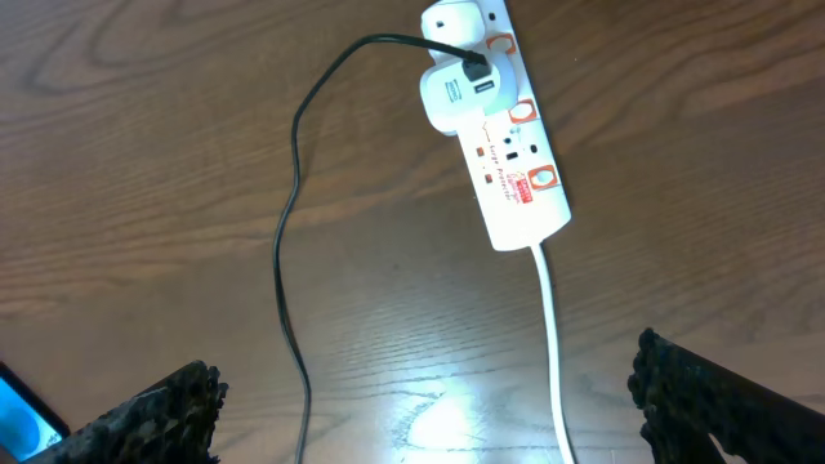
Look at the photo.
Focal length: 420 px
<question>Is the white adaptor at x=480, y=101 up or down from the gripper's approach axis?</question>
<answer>Up.</answer>
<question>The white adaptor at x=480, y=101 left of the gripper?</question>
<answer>No.</answer>
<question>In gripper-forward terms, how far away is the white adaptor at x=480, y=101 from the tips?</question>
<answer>23.7 cm.</answer>
